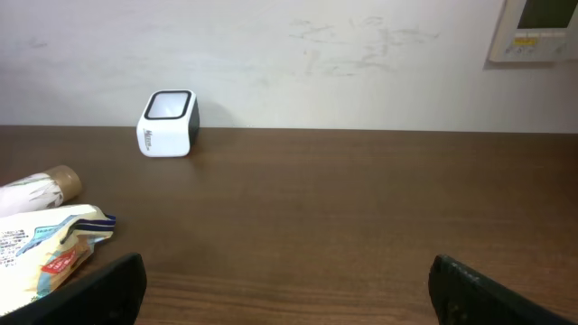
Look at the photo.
<question>depth from camera for the spot at pixel <244, 259>
(in cm)</question>
<answer>The depth is 32.1 cm.</answer>
<question>What depth would a depth sensor at the camera report for the spot at pixel <106, 44>, in cm?</question>
<answer>57.2 cm or so.</answer>
<question>Using depth, how far is the spot at pixel <244, 259> from the spot at pixel <171, 13>, in cm?</question>
<answer>Approximately 46.9 cm.</answer>
